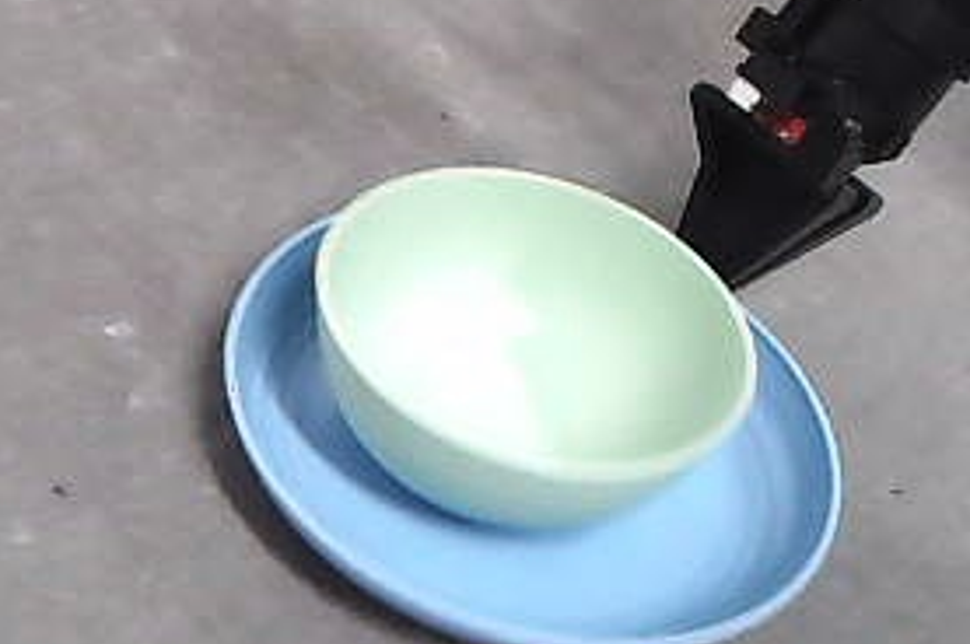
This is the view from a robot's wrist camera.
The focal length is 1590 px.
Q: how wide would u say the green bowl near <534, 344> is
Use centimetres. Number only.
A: 13.9
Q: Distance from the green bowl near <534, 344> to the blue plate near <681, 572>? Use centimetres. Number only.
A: 9.9
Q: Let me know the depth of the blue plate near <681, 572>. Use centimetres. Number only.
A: 49.7
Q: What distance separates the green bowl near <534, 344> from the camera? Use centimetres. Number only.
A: 54.8
